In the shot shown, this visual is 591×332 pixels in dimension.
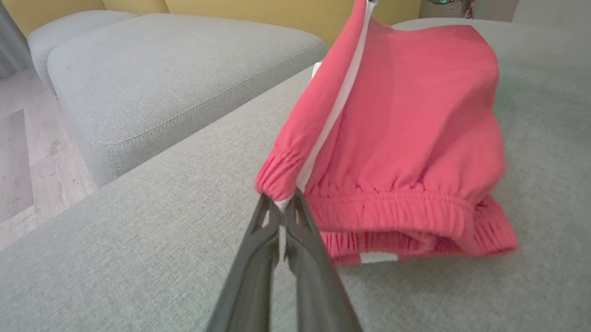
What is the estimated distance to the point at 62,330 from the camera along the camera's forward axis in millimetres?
136

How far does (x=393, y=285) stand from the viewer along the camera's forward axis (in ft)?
0.45

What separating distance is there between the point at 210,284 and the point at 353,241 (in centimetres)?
8.6

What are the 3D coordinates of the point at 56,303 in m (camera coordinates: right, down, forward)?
(-0.153, 0.089, 0.149)

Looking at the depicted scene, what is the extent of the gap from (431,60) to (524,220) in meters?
0.13

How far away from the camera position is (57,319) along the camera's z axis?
14.1 cm

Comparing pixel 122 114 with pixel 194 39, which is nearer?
pixel 122 114

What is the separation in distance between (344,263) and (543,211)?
0.428ft

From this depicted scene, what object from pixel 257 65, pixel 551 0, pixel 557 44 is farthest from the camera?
pixel 551 0

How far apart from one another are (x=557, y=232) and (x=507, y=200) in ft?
0.10

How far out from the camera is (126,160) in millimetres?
392

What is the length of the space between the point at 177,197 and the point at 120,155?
0.850ft

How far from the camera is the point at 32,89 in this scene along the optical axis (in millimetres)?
1690

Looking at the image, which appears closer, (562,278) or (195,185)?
(562,278)

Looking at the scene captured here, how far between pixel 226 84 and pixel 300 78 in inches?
7.29

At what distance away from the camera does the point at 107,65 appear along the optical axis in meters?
0.57

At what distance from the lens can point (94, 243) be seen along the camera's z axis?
0.18 meters

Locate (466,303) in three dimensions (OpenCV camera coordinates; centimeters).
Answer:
(8.4, 6.8, 12.8)

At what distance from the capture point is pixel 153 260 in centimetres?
16.3

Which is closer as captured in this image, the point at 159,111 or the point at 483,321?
the point at 483,321

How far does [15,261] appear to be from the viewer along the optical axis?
0.18 meters

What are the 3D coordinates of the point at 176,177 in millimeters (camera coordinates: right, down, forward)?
(-108, 10, 229)

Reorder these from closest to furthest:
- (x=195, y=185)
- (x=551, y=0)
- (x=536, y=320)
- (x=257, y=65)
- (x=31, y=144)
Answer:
1. (x=536, y=320)
2. (x=195, y=185)
3. (x=257, y=65)
4. (x=551, y=0)
5. (x=31, y=144)
